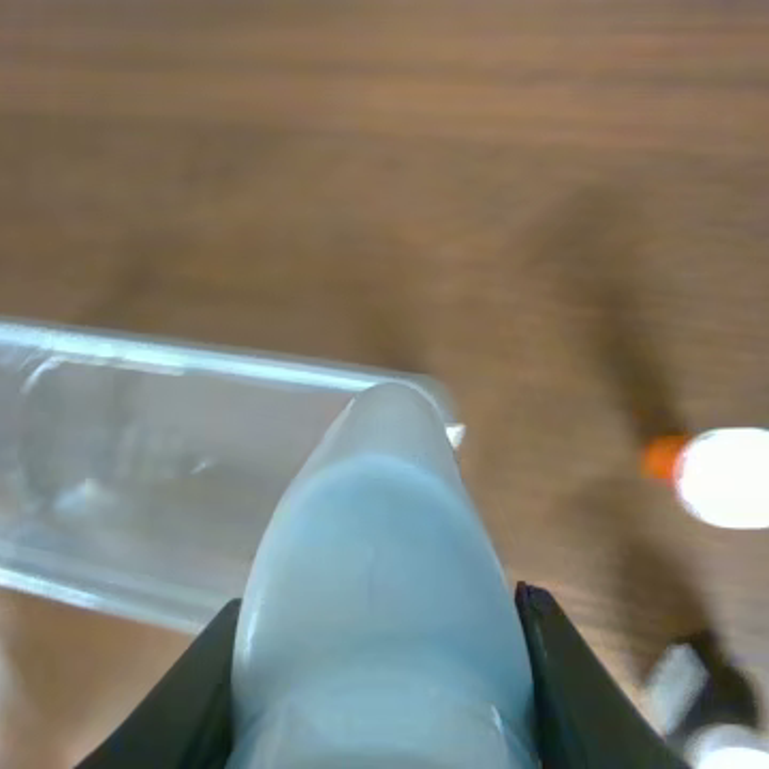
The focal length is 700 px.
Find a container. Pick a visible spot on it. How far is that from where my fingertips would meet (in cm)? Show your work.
Where the fingertips would meet: at (351, 636), depth ≈ 9.5 cm
Container: at (86, 456), depth ≈ 46.1 cm
Ahead = object depth - fingertip depth = 46.1 - 9.5 = 36.6 cm
Right of the fingertips ≈ -17.7 cm
Down from the fingertips ≈ 1.4 cm
Straight-line distance = √(ahead² + right² + down²) = √(36.6² + (-17.7)² + 1.4²) = 40.7 cm
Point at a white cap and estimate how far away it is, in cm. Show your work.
Position in the image: (746, 479)
Edge pixels: (744, 428), (744, 528)
Size in pixels = 528 - 428 = 100 px
Actual size ≈ 3.4 cm
Distance = focal length · actual size / size in pixels = 700 · 3.4 / 100 = 23.8 cm
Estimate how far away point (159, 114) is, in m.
0.463
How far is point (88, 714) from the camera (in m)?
0.450
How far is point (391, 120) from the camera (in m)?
0.421
